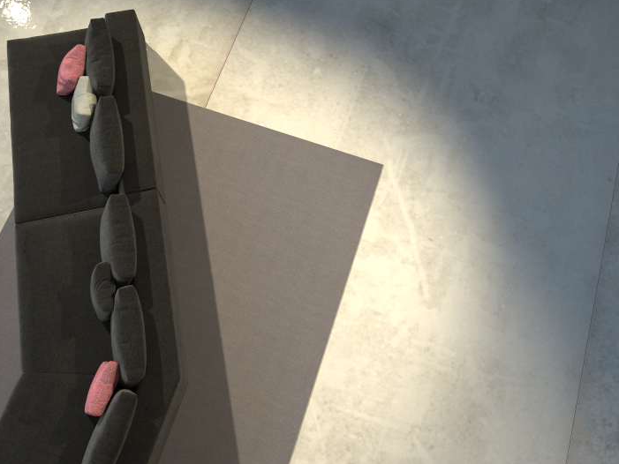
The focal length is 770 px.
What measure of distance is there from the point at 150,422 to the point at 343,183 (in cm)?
226

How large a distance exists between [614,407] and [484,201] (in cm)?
179

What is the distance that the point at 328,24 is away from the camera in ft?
22.1

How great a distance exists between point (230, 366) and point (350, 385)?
88 cm

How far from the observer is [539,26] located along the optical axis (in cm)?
674

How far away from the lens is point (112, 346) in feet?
18.0

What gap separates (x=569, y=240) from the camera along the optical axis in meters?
6.25

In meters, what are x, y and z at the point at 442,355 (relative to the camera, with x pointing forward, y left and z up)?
(6.02, -1.01, -0.91)

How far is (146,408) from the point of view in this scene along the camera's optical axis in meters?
5.37

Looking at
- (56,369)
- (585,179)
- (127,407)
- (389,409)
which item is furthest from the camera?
(585,179)

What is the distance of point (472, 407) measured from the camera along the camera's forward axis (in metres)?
5.93

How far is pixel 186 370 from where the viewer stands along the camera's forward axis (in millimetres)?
5787

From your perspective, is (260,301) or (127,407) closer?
(127,407)

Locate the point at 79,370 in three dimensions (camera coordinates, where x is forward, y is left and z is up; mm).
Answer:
(5564, 1527, -902)

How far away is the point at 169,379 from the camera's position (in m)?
5.42

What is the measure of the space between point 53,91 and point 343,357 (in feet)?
9.91

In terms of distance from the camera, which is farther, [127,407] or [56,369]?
[56,369]

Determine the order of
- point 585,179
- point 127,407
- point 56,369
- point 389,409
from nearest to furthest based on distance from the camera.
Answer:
1. point 127,407
2. point 56,369
3. point 389,409
4. point 585,179

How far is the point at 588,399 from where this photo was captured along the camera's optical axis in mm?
5953

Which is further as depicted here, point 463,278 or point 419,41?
point 419,41

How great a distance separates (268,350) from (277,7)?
2951 millimetres

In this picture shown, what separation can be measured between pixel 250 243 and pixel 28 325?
1.65 meters

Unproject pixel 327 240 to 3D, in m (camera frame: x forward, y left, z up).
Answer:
(6.23, -0.14, -0.06)
